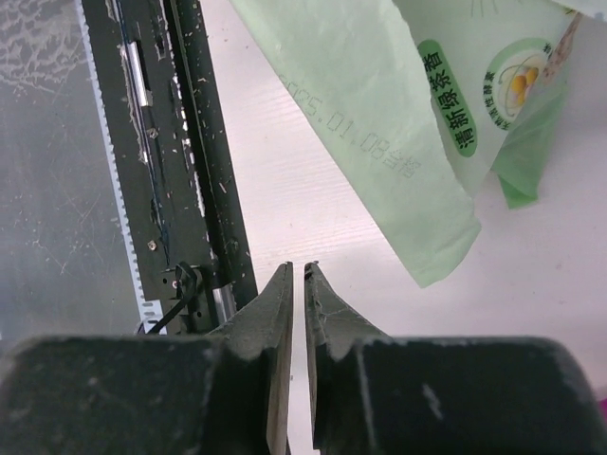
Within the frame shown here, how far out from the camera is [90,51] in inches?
16.77

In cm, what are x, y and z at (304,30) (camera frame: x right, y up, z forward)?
(0.1, 7.1, 13.1)

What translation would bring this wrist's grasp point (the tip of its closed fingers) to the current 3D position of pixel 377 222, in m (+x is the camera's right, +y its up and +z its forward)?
(0.034, 0.020, 0.010)

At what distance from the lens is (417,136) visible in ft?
0.46

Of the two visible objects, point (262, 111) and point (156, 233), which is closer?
point (262, 111)

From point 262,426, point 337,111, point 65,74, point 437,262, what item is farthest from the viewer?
point 65,74

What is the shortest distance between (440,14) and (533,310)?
0.21m

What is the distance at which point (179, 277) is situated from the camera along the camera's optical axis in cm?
40.3

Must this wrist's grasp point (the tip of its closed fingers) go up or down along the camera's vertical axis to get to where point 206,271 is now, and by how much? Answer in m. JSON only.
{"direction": "down", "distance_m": 0.028}

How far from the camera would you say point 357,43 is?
5.15 inches

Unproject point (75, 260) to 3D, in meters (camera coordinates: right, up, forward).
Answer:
(-0.302, -0.042, 0.486)

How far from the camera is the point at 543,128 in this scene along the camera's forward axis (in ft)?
0.74

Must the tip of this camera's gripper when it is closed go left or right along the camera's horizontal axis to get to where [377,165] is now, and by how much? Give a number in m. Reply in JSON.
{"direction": "right", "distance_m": 0.031}

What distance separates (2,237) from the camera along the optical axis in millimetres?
559

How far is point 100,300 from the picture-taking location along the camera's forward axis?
1.552 feet

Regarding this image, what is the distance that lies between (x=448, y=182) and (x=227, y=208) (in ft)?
0.92

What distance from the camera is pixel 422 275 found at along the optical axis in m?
0.17

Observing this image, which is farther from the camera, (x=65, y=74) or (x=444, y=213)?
(x=65, y=74)

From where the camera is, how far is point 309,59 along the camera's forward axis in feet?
0.44

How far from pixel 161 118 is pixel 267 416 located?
15.30 inches

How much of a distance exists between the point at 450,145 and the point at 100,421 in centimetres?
17.2

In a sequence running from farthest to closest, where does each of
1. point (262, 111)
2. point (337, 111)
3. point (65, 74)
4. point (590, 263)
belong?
point (65, 74), point (262, 111), point (590, 263), point (337, 111)

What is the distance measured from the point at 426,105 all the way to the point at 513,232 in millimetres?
174

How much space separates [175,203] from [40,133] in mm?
249

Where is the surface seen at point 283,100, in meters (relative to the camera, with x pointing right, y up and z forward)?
(-0.018, 0.115, 0.332)

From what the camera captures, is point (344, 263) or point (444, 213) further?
point (344, 263)

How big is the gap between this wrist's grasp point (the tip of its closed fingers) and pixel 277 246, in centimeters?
20.5
